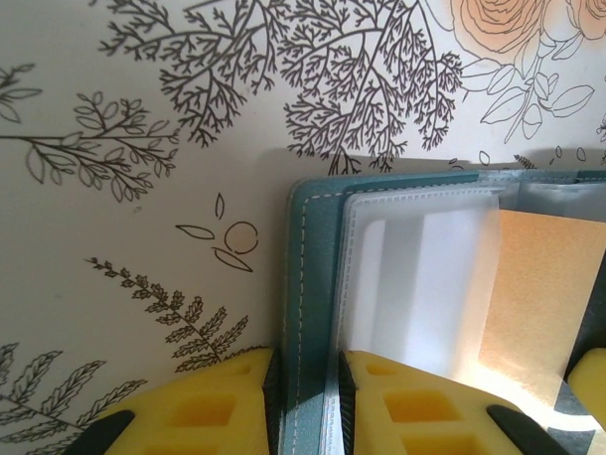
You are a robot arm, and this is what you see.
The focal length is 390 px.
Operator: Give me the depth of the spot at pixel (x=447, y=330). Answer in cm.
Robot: Its depth is about 11.0 cm.
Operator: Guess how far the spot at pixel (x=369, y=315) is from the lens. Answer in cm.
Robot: 9.5 cm.
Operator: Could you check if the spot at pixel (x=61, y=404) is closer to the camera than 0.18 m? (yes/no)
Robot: Yes.
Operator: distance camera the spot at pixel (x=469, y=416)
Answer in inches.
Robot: Its depth is about 2.5 in.
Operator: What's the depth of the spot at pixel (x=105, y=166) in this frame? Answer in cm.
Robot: Approximately 6.6 cm.
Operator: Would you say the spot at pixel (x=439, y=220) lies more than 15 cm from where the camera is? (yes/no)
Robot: No.
